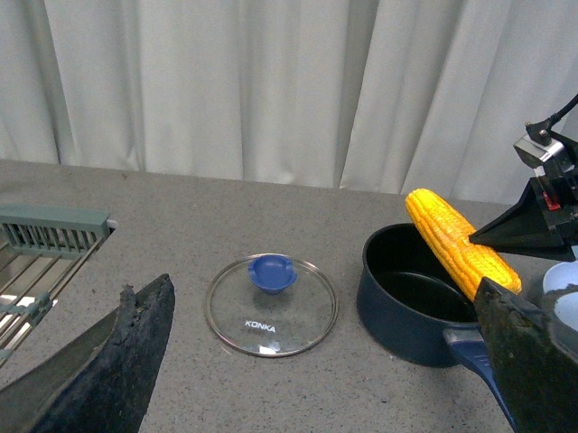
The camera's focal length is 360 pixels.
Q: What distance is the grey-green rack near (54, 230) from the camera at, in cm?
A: 60.8
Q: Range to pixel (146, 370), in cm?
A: 8.3
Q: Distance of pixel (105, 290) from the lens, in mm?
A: 469
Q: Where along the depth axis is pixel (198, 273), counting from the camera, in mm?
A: 504
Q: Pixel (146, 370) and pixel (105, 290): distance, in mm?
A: 442
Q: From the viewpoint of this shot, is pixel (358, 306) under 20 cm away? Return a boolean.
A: false
